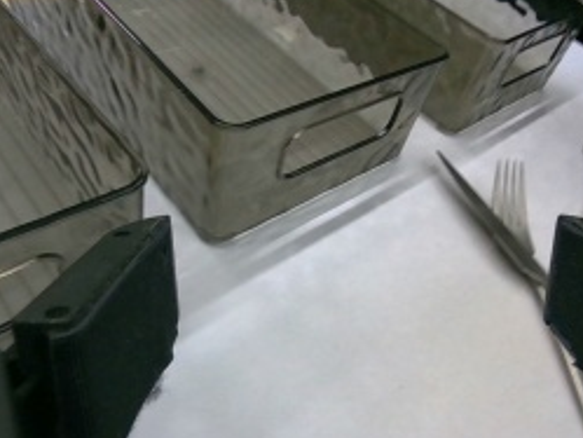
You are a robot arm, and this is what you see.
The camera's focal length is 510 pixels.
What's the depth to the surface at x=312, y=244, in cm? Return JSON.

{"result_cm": 26.8}

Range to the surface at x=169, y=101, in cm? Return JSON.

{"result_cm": 22.3}

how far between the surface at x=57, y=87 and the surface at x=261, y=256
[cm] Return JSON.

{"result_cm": 11.7}

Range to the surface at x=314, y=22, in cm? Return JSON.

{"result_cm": 34.9}

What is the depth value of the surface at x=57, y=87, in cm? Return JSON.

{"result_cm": 20.8}

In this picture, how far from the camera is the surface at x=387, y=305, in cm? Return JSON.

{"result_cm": 25.1}

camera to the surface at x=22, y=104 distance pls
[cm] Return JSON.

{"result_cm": 26.3}

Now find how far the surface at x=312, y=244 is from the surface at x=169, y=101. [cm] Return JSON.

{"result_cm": 10.1}

